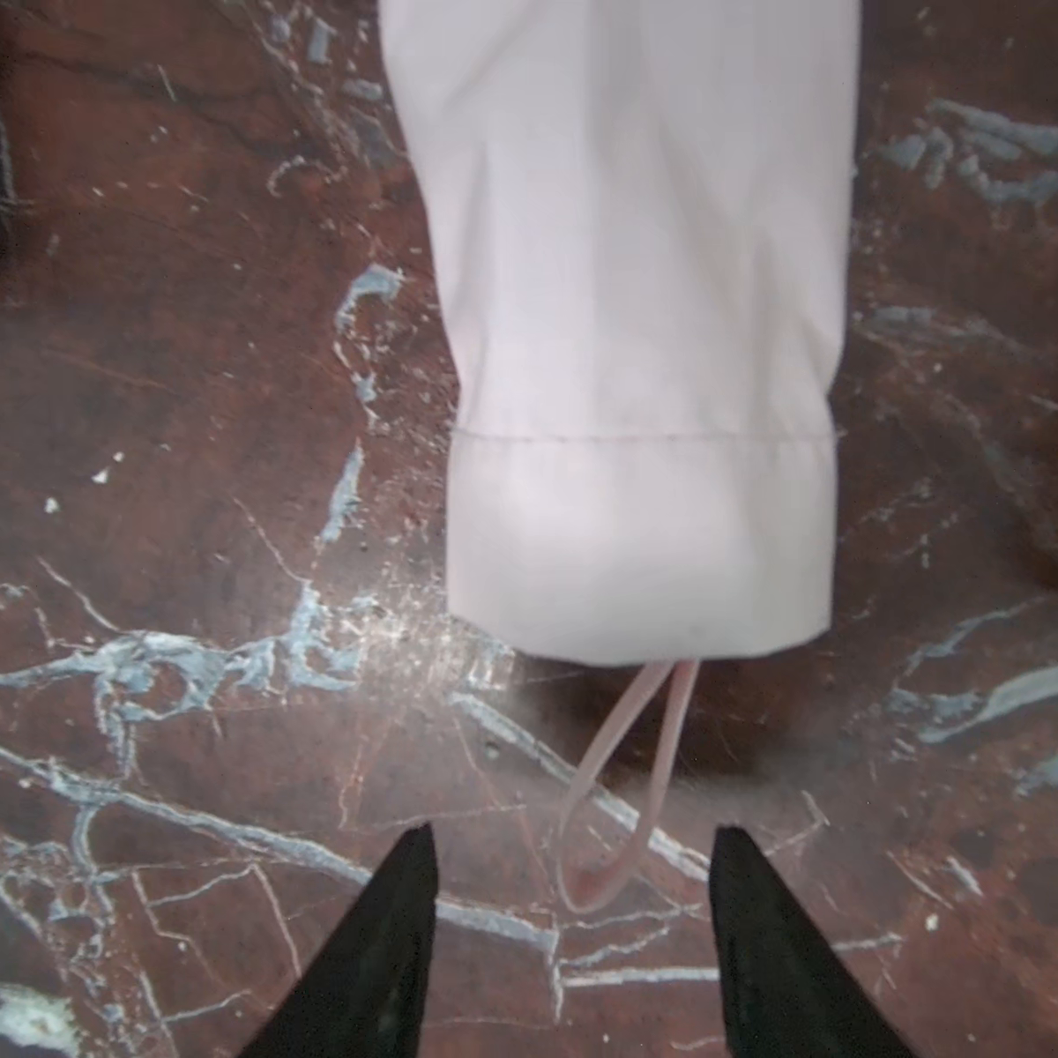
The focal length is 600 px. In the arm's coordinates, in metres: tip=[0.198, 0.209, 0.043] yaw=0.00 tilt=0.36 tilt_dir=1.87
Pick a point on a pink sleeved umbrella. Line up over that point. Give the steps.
Pink sleeved umbrella: at (645, 319)
Going straight down, the gripper lands at: (592, 747)
Offset right in the image ≈ 0.009 m
Offset up in the image ≈ 0.076 m
Image right, in the arm's axes = (cos(yaw), sin(yaw)) = (cos(0.00), sin(0.00)) = (1.000, 0.000)
Image up, in the arm's axes = (-sin(yaw), cos(yaw)) = (0.000, 1.000)
Move = offset right × image right + offset up × image up = 0.009 × (1.000, 0.000) + 0.076 × (0.000, 1.000) = (0.009, 0.076) m
Target = tip + move = (0.198, 0.209) + (0.009, 0.076) = (0.207, 0.285) m
Length of the move = √(0.009² + 0.076²) = 0.077 m
Already lined up (within 0.02 m)? 0.077 ≥ 0.02, so no
